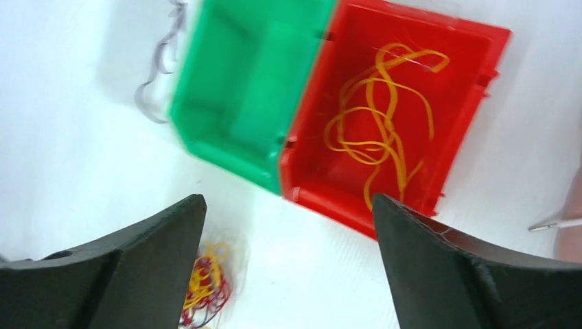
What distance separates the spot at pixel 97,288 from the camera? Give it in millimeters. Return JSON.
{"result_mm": 68}
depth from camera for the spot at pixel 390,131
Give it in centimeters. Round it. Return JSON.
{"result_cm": 28}
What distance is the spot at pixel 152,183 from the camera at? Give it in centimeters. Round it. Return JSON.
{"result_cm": 39}
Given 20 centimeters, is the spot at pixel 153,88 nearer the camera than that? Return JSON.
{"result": false}
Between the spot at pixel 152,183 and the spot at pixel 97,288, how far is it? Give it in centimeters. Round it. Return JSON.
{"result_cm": 35}
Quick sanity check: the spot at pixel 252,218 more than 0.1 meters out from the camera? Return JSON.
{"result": true}
